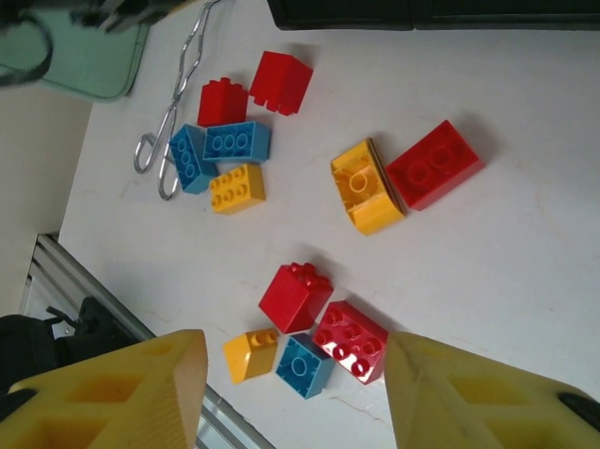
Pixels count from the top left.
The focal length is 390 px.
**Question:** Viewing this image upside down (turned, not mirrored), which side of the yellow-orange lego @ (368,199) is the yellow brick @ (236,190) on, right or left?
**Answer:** Right.

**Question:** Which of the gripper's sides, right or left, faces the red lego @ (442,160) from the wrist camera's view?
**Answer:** Right.

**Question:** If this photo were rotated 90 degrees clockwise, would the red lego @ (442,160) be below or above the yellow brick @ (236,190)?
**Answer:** Below.

